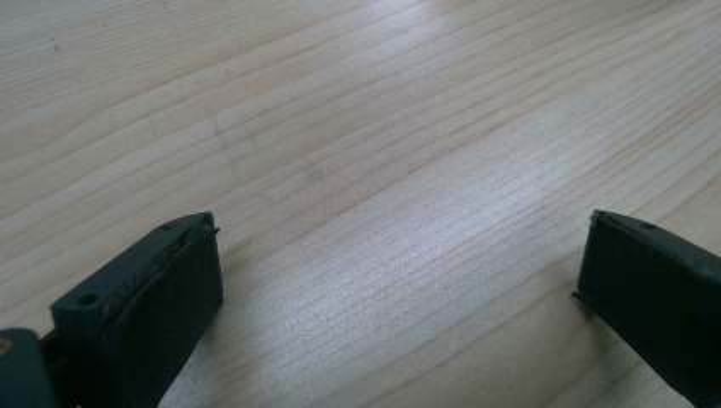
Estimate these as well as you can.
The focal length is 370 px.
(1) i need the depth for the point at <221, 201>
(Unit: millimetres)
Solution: About 110 millimetres from the camera.
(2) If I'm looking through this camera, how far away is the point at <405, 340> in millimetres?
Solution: Estimated at 92 millimetres.
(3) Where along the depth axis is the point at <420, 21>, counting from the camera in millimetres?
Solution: I'd estimate 143 millimetres.
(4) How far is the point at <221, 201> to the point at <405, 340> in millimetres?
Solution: I get 66 millimetres.
